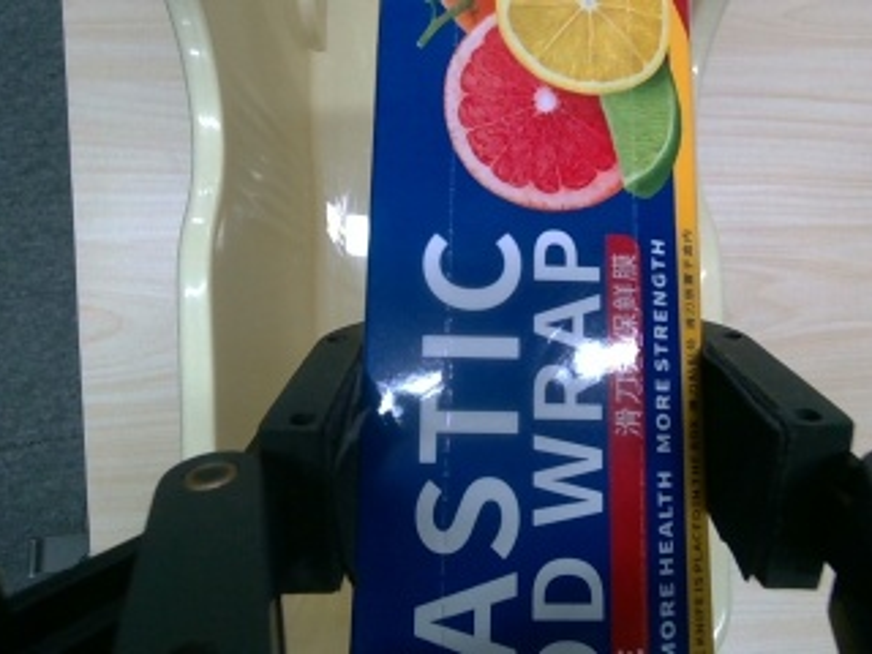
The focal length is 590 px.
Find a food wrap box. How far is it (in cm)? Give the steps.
Location: (532, 538)
Edge pixels: (366, 327), (698, 327)
Size in the image = 698 - 366 = 332 px
True size ≈ 5.0 cm
Distance = focal length × true size / size in the image = 590 × 5.0 / 332 = 8.9 cm
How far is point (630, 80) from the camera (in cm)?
9.6
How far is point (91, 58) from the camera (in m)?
0.314
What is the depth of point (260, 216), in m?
0.226
